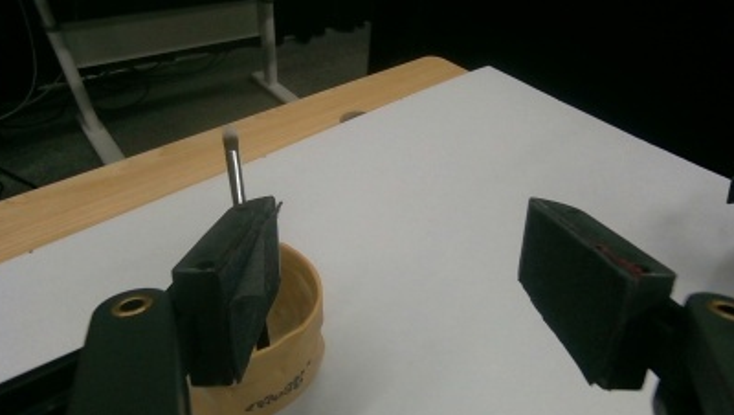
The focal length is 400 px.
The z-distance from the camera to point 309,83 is 1.930 metres.
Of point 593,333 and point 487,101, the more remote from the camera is point 487,101.
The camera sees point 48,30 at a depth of 1.220 metres.
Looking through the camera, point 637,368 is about 0.071 metres away.
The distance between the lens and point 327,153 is 0.414 metres.
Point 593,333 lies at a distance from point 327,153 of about 0.358 metres.
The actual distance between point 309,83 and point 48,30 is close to 1.008 metres.
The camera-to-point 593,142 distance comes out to 0.480 metres.
